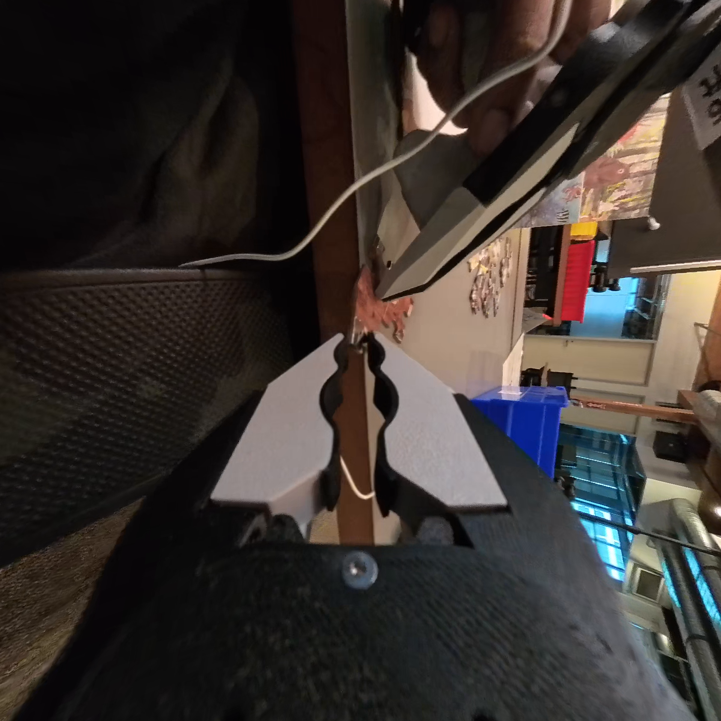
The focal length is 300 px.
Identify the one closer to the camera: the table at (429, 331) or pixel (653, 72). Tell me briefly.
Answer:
pixel (653, 72)
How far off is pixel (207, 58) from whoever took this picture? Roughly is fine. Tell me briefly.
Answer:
The depth is 13 cm.
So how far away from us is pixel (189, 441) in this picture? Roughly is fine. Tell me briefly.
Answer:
15 cm, roughly.
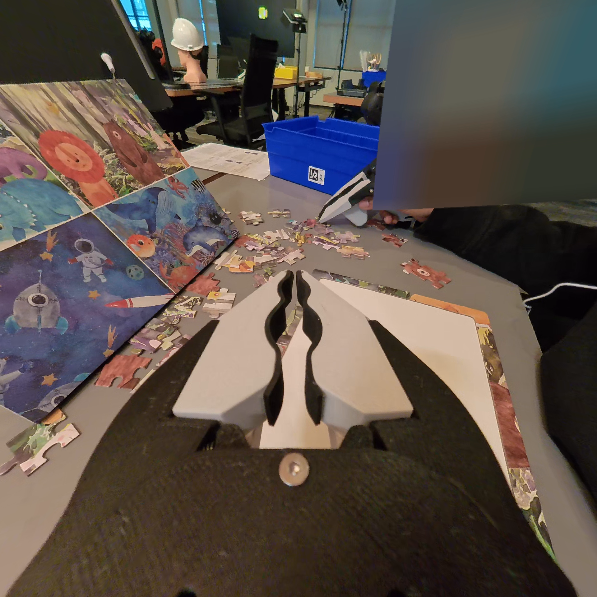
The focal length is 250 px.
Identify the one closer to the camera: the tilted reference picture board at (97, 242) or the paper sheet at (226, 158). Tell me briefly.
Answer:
the tilted reference picture board
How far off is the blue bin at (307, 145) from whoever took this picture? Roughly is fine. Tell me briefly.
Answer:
The depth is 50 cm.
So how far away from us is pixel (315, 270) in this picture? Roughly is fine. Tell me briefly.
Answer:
34 cm, roughly.
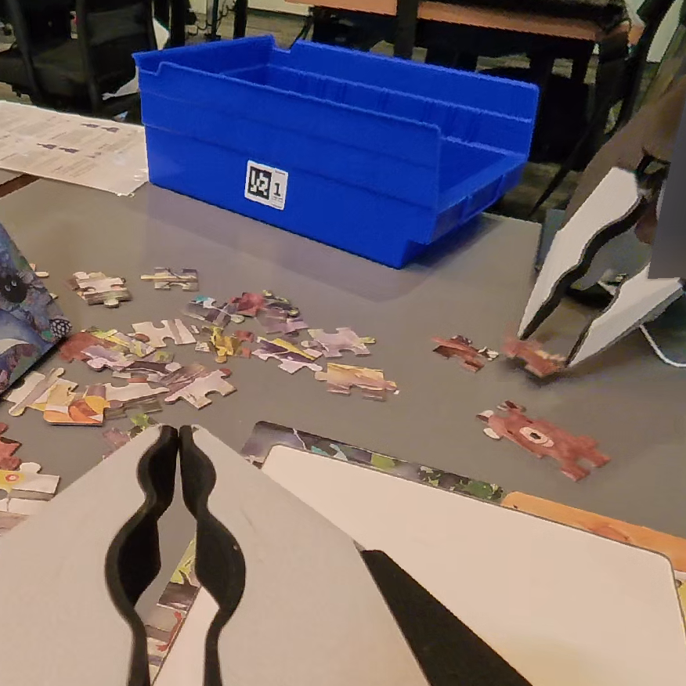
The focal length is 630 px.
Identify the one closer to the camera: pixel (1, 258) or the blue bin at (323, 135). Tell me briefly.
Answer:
pixel (1, 258)
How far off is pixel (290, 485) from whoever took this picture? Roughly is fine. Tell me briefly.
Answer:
The depth is 30 cm.
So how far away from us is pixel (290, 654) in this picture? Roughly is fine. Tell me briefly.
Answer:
7 cm, roughly.
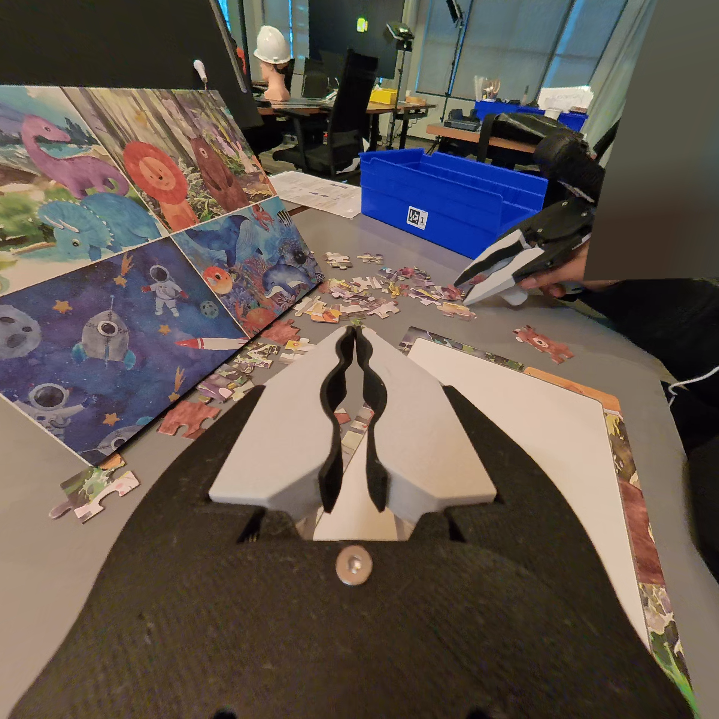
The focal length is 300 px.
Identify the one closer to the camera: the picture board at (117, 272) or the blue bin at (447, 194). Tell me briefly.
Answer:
the picture board
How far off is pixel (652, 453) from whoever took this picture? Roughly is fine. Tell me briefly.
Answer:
The depth is 25 cm.
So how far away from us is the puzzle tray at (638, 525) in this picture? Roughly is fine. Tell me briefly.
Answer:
21 cm, roughly.
